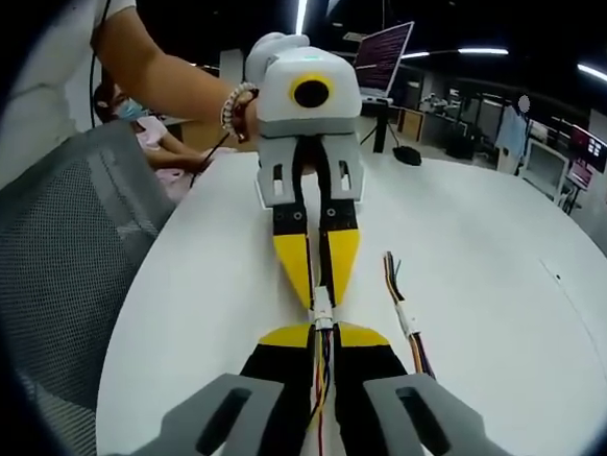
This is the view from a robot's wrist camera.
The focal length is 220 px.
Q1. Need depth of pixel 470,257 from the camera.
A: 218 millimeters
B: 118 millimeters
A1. A

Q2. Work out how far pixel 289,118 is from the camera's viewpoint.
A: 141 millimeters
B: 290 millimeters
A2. A

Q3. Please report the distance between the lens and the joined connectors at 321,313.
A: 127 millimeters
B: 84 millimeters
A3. A

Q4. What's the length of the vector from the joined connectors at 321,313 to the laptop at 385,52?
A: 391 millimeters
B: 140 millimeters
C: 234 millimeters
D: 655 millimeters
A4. D

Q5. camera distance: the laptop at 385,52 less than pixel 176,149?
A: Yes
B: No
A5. A

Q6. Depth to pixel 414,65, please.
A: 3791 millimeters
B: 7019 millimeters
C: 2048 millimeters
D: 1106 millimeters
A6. A

